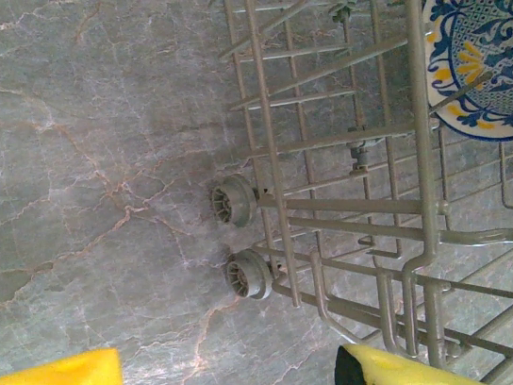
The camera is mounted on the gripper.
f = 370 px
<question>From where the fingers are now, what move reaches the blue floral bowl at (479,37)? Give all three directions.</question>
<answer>0.162 metres to the right, 0.079 metres up, 0.202 metres forward</answer>
